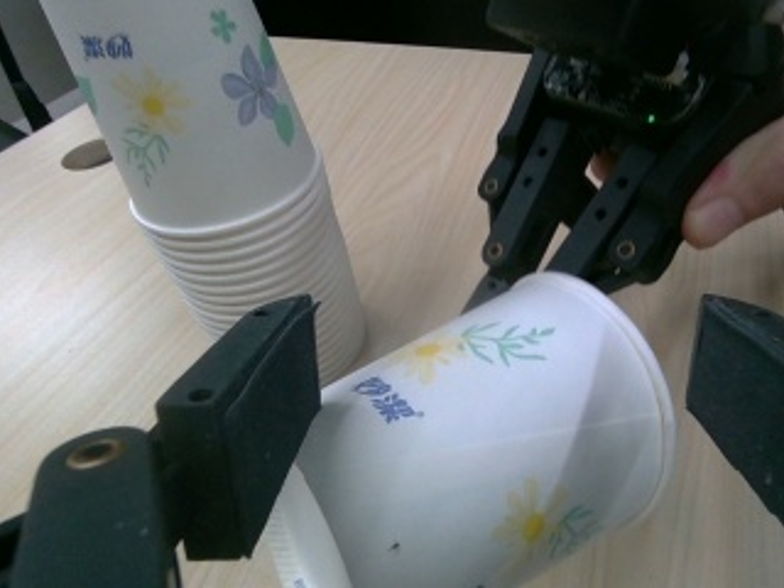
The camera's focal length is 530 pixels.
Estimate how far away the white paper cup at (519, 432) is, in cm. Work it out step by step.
Actual size ≈ 7.0 cm
Edge pixels: (332, 536), (652, 360)
Size in the image = √((652 − 332)² + (536 − 360)²) = 365 px
Distance = focal length × actual size / size in the image = 530 × 7.0 / 365 = 10.2 cm
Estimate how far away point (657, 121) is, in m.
0.138
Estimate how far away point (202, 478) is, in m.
0.066
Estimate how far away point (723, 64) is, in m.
0.133
